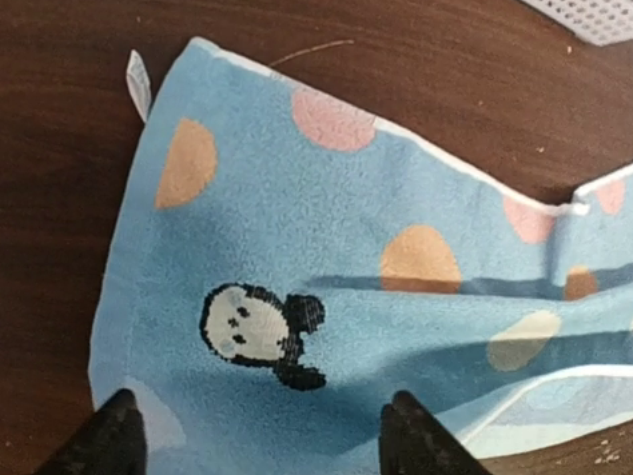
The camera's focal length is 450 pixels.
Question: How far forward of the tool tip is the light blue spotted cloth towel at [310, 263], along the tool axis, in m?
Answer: The light blue spotted cloth towel at [310, 263] is 0.105 metres ahead.

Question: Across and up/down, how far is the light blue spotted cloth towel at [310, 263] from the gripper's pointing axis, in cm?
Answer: Aligning the claw with the light blue spotted cloth towel at [310, 263] in the gripper frame takes 2.1 centimetres to the right and 2.9 centimetres down.

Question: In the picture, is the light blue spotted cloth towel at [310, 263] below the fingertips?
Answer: No.

